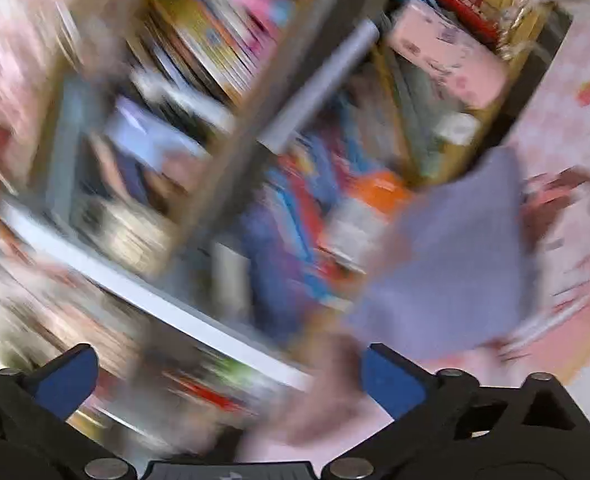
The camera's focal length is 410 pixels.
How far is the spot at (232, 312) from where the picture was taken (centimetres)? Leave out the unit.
71

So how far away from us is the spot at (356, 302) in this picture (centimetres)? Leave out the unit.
44

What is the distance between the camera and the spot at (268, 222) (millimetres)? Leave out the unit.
689

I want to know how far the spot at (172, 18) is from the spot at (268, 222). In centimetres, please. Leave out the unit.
37

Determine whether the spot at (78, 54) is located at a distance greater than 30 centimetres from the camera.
yep

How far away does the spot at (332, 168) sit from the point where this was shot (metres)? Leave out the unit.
0.64

